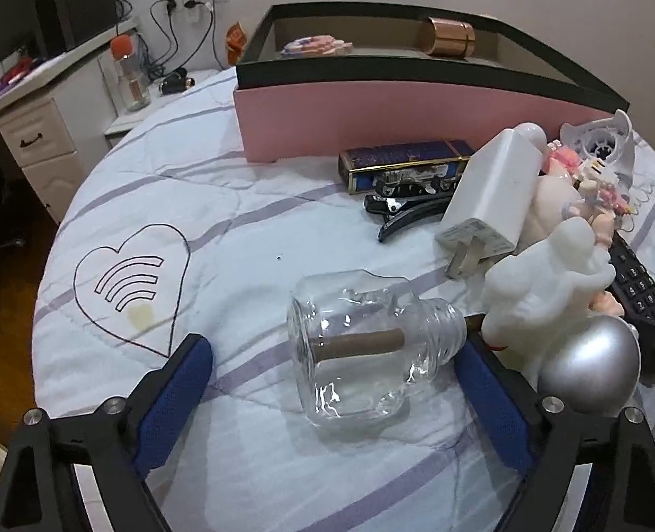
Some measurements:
- Find which of the surface at x=362, y=109 and the surface at x=563, y=326 lies farther from the camera.
(A) the surface at x=362, y=109 (B) the surface at x=563, y=326
- A
- Range to the surface at x=576, y=125?
(A) 34.8 centimeters (B) 16.0 centimeters (C) 10.9 centimeters (D) 23.6 centimeters
- B
- What's the z-distance of the surface at x=474, y=373 from the camera?
(A) 9.1 centimeters (B) 5.5 centimeters (C) 15.3 centimeters (D) 3.3 centimeters
- A
- quick check: the surface at x=402, y=44 or the surface at x=339, y=140 closer to cam?
(A) the surface at x=339, y=140 (B) the surface at x=402, y=44
- A
- How far is the surface at x=339, y=140 away from the surface at x=576, y=125?
(A) 16.8 centimeters (B) 9.6 centimeters
- A
